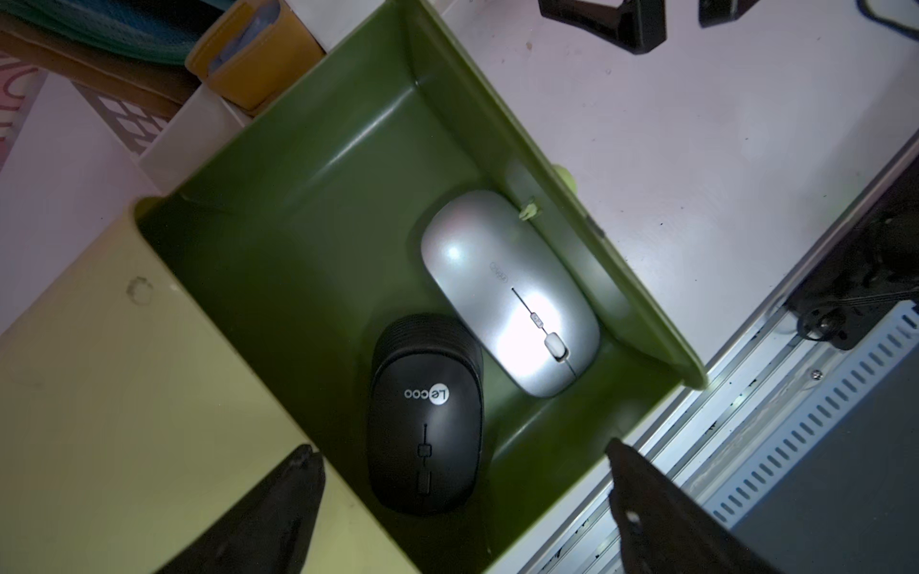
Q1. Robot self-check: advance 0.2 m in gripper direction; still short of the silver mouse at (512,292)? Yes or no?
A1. no

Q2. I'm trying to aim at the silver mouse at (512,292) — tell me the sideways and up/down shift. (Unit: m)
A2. 0.026 m to the right; 0.012 m up

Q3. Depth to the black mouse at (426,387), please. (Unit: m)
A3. 0.153 m

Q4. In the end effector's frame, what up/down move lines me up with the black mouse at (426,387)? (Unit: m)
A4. 0.023 m down

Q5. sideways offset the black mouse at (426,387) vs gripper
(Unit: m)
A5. 0.016 m to the left

